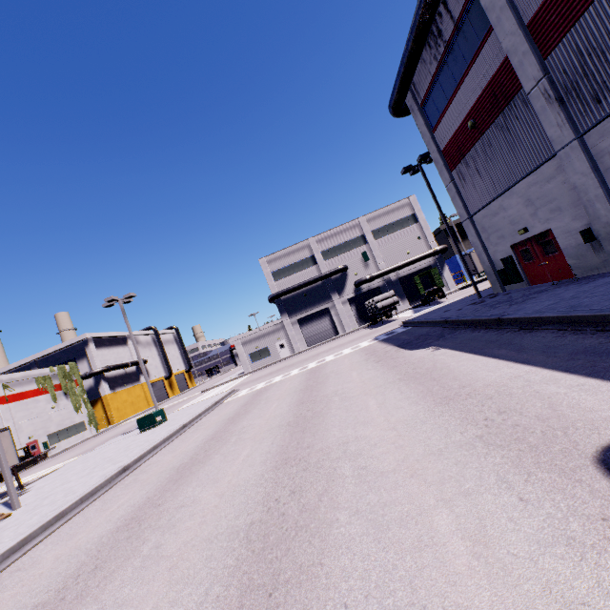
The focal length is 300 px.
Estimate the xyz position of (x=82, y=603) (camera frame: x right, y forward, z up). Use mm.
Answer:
(-3252, 4457, -4366)

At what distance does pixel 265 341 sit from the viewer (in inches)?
1777

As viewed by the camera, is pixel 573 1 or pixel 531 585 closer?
pixel 531 585

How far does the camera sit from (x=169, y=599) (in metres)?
3.82

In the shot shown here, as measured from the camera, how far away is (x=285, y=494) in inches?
207

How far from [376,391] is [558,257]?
446 inches

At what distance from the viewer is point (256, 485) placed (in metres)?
6.05

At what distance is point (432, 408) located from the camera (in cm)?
635

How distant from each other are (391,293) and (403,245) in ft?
48.4

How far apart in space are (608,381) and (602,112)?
10095 millimetres

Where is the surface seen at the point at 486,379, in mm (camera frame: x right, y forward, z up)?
(3986, 6695, -1642)

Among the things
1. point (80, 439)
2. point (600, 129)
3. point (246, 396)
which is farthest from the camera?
point (80, 439)

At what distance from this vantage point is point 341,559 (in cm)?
335

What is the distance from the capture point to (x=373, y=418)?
709 centimetres

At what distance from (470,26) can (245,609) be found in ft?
66.1

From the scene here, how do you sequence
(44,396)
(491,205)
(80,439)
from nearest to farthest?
(491,205), (44,396), (80,439)

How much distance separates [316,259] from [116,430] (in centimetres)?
3417

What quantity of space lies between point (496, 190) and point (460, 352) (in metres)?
10.6

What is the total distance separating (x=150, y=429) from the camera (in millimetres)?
20859

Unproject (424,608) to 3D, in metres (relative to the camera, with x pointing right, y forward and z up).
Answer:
(0.98, 2.49, -2.48)

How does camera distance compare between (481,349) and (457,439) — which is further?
(481,349)

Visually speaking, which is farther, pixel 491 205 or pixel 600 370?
pixel 491 205

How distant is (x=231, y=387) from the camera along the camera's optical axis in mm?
32375
